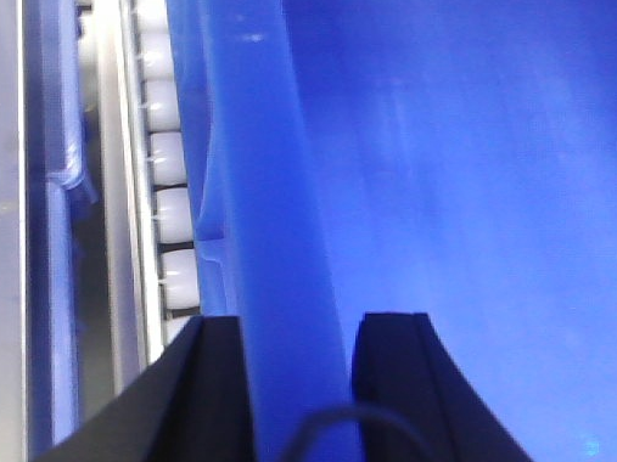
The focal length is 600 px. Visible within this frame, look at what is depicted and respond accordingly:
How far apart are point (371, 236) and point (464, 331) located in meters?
0.060

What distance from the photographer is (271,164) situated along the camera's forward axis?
11.7 centimetres

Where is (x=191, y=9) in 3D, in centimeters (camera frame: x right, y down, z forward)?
(-3.1, -5.9, 15.2)

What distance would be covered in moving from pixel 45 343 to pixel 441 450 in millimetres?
239

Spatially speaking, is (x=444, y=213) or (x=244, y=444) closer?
(x=244, y=444)

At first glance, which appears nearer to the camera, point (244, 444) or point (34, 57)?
point (244, 444)

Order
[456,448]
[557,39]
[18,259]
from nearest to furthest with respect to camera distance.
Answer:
[456,448], [18,259], [557,39]

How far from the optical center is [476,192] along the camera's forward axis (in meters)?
0.282

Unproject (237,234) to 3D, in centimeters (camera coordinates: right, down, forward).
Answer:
(-1.3, 0.1, 11.2)

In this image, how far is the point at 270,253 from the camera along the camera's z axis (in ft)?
0.356

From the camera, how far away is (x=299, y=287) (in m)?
0.104

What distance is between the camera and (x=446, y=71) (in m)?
0.305

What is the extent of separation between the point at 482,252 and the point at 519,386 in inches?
2.42

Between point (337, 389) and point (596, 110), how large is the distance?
28.4 centimetres

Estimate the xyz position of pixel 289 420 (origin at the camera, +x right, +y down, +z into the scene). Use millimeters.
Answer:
(-3, 27, 88)

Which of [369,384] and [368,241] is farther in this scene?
[368,241]

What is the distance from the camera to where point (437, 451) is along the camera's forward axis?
77 millimetres

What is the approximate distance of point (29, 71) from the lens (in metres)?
0.304

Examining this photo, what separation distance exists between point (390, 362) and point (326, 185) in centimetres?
20.9

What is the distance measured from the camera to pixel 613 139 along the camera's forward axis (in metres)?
0.315

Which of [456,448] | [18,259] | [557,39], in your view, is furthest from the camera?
[557,39]

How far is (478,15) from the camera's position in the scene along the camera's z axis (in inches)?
12.79

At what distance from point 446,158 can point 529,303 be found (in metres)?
0.078
